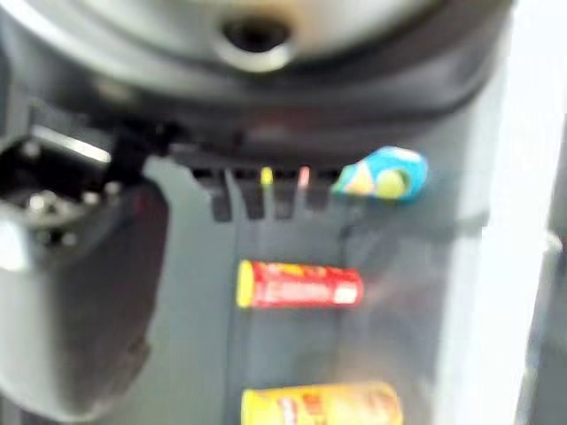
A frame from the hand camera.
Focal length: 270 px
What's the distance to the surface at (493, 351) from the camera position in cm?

21.6 cm

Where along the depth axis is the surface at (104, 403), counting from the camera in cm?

8.8 cm

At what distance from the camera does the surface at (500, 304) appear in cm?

21.2 cm

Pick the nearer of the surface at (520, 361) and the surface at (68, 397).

The surface at (68, 397)

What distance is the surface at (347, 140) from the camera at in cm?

6.6 cm

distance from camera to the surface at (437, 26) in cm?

4.3 cm

